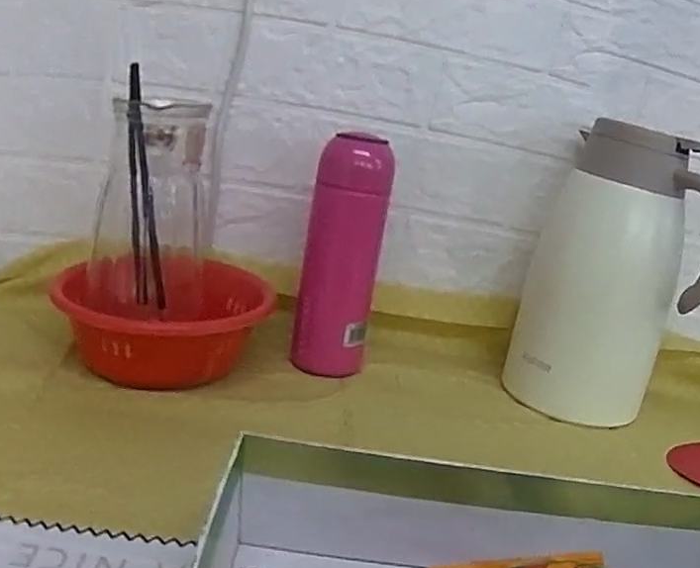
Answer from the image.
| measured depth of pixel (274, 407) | 21.6 inches |
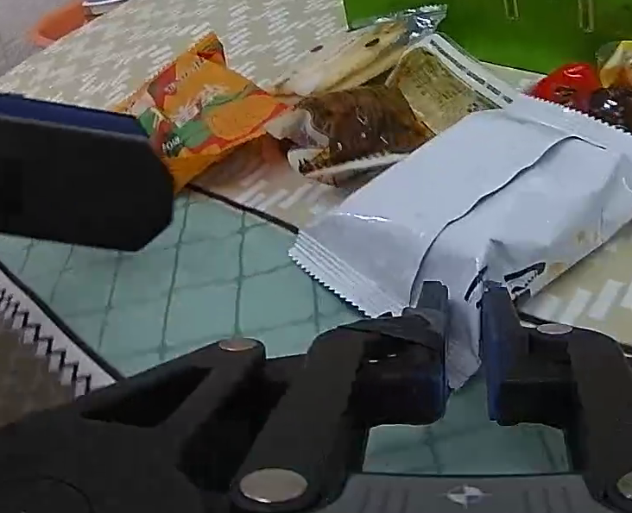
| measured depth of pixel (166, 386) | 3.3 inches |
